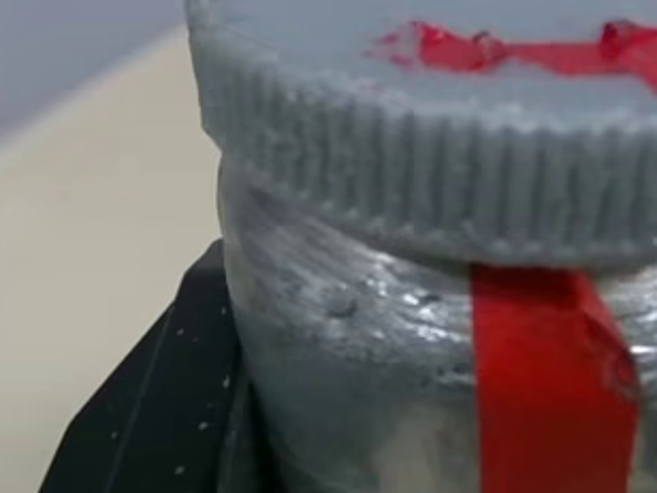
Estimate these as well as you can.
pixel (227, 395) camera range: 6.6 centimetres
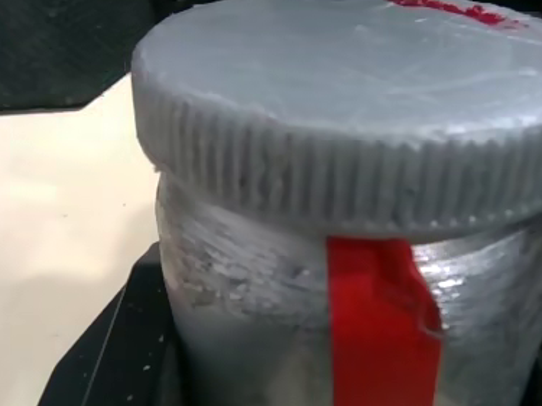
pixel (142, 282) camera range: 7.3 centimetres
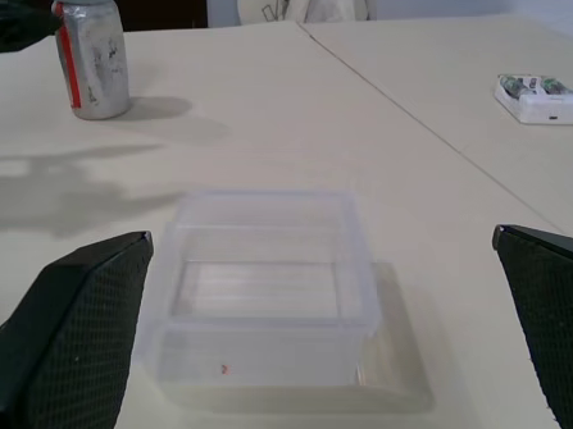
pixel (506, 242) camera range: 10.1 centimetres
